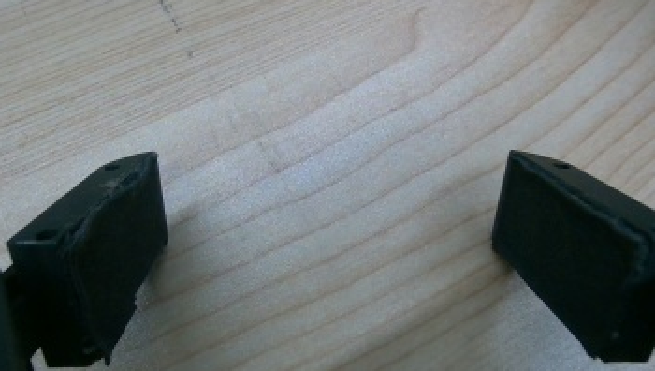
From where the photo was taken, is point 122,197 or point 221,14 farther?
point 221,14

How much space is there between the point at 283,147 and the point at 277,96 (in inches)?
0.66

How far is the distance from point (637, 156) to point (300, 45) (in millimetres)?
101

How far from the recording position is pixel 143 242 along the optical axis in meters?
0.077

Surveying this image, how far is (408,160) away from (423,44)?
4.2cm

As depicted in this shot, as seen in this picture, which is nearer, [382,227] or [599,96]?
[382,227]

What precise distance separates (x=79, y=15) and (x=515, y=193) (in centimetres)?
13.6

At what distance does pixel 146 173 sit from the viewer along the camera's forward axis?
77 millimetres

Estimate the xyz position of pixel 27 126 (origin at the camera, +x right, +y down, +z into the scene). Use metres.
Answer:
(-0.083, -0.016, 0.107)

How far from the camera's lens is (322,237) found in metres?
0.101

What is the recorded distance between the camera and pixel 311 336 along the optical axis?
0.091 meters

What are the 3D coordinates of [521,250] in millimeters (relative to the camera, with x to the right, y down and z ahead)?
(40, 13, 86)

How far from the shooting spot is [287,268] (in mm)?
97

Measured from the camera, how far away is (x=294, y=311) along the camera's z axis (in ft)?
0.306

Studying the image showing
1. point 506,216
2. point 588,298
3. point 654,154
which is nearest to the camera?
point 588,298

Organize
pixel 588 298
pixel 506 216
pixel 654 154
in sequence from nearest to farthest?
pixel 588 298
pixel 506 216
pixel 654 154

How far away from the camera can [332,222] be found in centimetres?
10.3

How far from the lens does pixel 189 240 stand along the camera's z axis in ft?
0.322

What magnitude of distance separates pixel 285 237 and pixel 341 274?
0.016 meters

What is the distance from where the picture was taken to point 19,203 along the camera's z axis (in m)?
0.098

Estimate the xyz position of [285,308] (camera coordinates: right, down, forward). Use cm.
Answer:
(-1.0, 2.8, 9.3)

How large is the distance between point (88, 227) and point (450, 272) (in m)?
0.078

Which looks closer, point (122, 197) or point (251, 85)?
point (122, 197)
